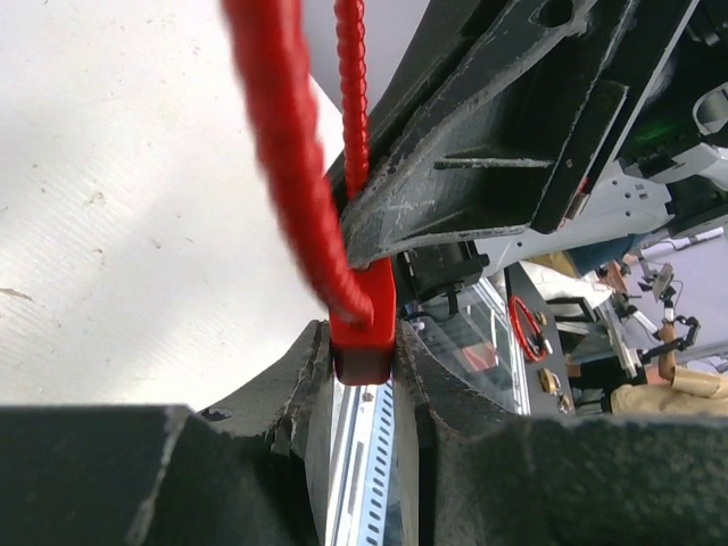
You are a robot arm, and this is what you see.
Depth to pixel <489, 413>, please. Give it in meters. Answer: 0.074
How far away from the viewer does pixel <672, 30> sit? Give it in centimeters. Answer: 12.6
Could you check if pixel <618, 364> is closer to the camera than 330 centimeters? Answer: Yep
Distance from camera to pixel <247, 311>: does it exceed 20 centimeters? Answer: Yep
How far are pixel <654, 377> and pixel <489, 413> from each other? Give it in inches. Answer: 117.5
